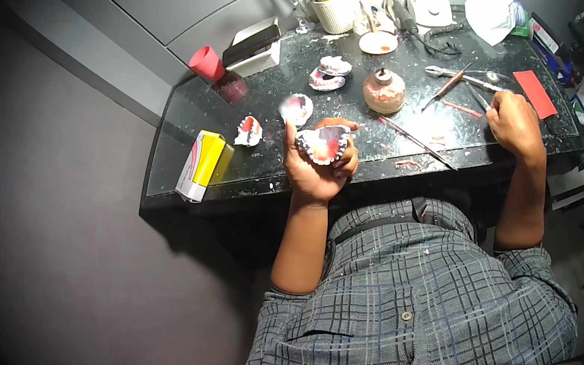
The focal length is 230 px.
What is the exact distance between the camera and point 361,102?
39.5 centimetres

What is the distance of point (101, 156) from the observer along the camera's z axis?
0.52 meters

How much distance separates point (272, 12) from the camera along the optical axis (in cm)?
50.9

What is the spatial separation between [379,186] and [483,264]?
0.911ft

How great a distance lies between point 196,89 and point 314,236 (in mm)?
595

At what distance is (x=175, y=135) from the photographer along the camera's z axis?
61.3cm

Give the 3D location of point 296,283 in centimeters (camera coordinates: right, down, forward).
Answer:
(0.6, 18.6, 38.7)

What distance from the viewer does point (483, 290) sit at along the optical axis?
0.16 meters

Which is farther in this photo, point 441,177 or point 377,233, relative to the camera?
point 441,177

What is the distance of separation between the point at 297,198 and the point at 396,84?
0.825ft

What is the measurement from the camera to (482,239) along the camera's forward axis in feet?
1.56

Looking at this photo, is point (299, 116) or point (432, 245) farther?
point (299, 116)

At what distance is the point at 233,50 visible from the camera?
20.18 inches

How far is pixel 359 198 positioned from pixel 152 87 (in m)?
0.76

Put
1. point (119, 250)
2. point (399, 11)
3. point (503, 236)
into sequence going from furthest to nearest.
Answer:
point (119, 250) → point (399, 11) → point (503, 236)

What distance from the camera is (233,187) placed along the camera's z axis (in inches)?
18.03

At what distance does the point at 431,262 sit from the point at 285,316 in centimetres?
24.8

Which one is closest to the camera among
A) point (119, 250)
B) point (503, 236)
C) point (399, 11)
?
point (503, 236)

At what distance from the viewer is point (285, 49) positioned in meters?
0.53

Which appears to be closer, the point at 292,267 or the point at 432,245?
the point at 432,245

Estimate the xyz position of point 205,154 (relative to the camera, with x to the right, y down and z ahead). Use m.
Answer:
(-0.191, -0.061, 0.474)

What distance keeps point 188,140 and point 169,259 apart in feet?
1.49

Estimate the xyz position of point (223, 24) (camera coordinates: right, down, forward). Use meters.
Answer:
(-0.207, -0.460, 0.525)
